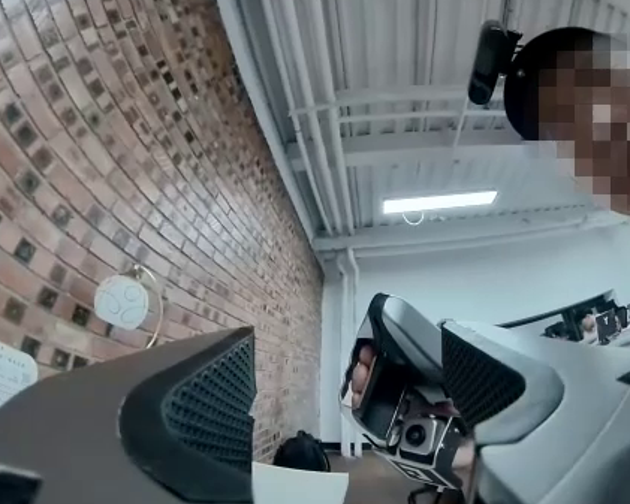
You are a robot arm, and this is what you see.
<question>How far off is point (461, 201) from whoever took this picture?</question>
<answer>Roughly 193.2 cm.</answer>
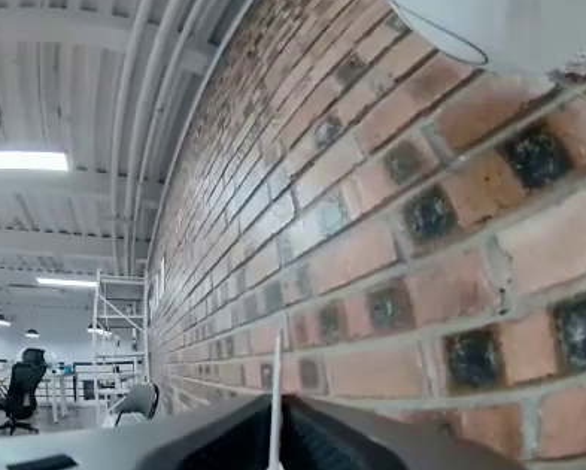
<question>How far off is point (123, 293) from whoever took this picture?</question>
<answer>Roughly 250.3 cm.</answer>
